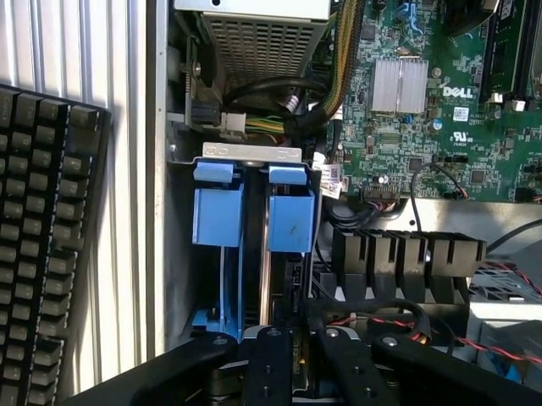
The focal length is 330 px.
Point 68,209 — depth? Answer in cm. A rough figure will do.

about 27 centimeters

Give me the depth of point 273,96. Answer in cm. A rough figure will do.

about 29 centimeters

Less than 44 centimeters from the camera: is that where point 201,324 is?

yes

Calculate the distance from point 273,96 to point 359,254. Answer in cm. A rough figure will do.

about 15 centimeters

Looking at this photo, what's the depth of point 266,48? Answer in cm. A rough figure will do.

about 17 centimeters

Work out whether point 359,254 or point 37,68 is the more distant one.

point 37,68

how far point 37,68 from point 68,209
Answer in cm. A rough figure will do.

about 13 centimeters

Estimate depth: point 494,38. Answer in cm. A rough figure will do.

about 27 centimeters

